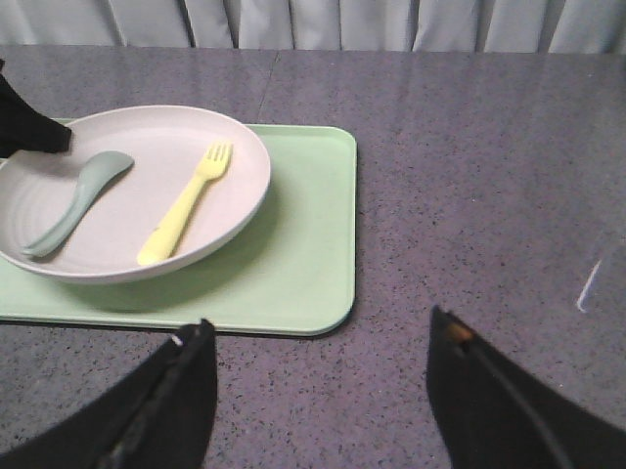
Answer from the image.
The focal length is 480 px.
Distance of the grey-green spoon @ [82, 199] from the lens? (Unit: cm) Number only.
43.6

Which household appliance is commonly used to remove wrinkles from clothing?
A clothes iron

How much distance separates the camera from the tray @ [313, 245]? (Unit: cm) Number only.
40.3

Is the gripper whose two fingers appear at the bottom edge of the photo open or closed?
It is open.

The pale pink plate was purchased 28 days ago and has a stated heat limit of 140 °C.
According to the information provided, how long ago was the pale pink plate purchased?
28 days ago

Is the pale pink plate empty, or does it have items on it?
The plate has items on it.

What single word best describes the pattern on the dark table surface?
Speckled

